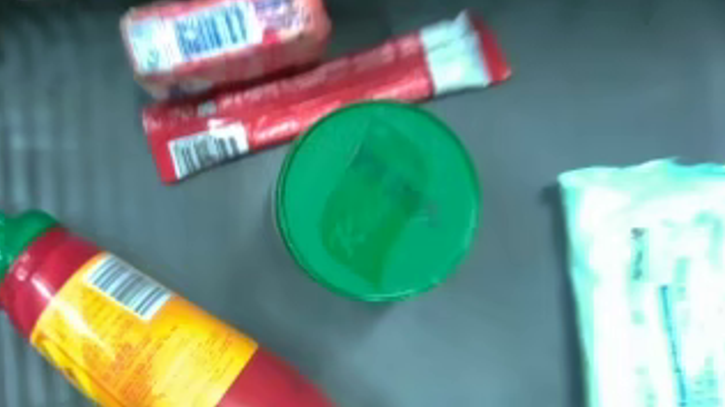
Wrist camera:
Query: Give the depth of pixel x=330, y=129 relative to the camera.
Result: About 9.2 in from the camera.
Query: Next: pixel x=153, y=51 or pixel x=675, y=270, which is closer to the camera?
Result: It looks like pixel x=153, y=51 is nearer.
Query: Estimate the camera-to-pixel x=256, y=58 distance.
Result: That's 10.6 in.
